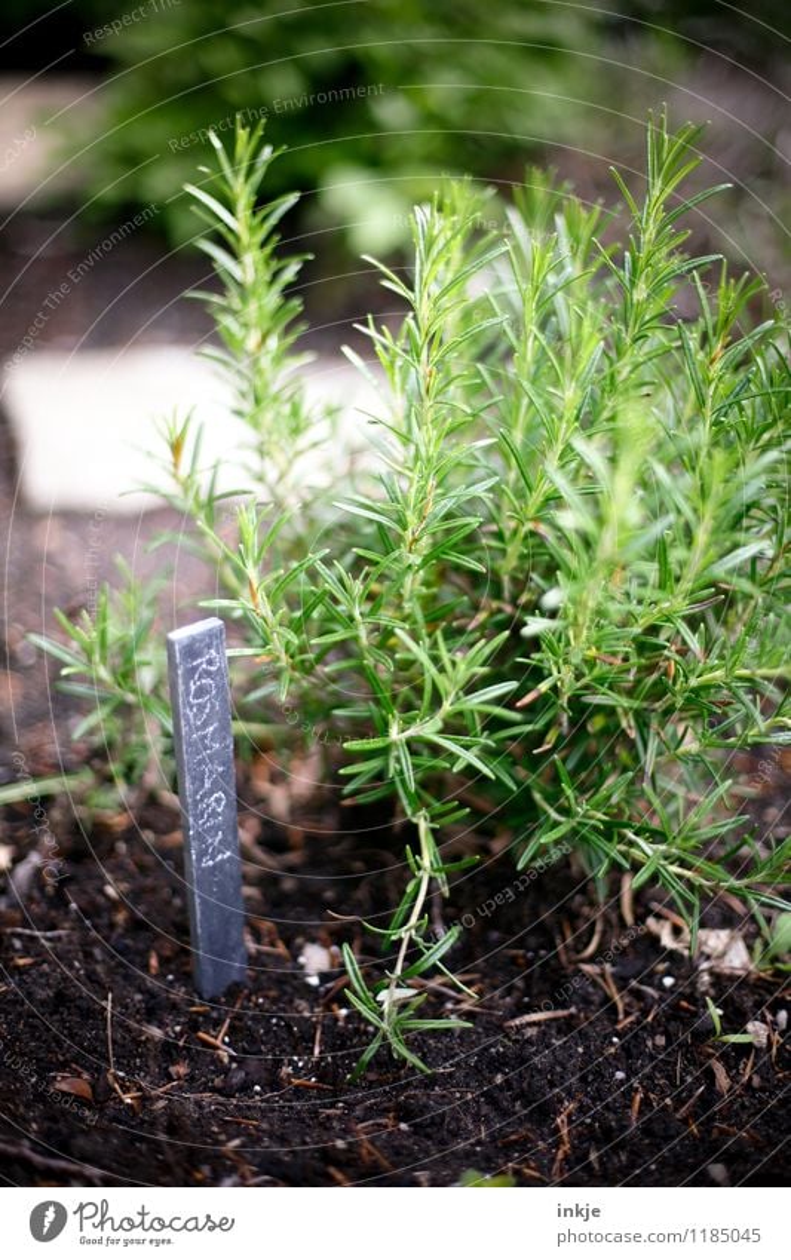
Q1. Looking at this photo, what's the depth of the grey stone marker located at (207, 802)? [centimetres] Digits only.
A1. 51.9

